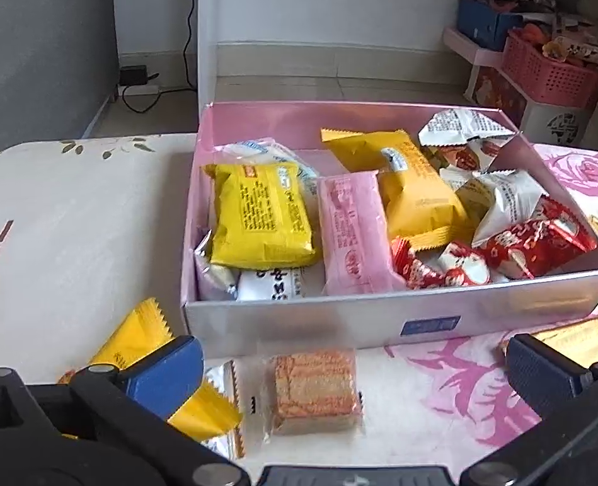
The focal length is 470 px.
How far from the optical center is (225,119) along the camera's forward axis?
35.8cm

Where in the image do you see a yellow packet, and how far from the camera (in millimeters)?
(130, 335), 196 millimeters

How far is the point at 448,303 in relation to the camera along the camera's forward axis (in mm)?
229

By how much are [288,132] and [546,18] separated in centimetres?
86.7

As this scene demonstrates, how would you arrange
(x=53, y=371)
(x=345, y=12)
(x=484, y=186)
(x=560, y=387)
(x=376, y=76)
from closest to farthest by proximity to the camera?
(x=560, y=387), (x=53, y=371), (x=484, y=186), (x=345, y=12), (x=376, y=76)

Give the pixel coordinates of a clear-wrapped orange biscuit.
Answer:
(315, 391)

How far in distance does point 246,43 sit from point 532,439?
1.22 metres

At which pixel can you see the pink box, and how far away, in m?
(294,315), 0.223 m

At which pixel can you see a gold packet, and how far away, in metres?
(585, 337), 0.243 metres

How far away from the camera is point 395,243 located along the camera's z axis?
27.2 centimetres

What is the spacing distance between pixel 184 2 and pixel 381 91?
56.5cm

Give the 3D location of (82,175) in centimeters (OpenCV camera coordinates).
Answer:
(-17.3, -5.2, 34.3)

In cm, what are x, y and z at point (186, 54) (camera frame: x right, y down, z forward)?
(-28.7, -46.1, 107.8)

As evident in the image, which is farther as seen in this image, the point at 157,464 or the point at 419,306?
the point at 419,306

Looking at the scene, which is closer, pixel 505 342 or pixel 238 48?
pixel 505 342

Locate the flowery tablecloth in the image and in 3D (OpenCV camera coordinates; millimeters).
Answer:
(597, 179), at (295, -62, 397)

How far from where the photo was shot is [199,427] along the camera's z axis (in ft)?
0.57

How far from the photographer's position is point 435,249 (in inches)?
11.48

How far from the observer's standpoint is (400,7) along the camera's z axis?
43.88 inches

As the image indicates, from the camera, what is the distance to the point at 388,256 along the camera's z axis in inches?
9.66

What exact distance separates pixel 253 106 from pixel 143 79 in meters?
0.87

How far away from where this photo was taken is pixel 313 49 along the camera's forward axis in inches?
46.27
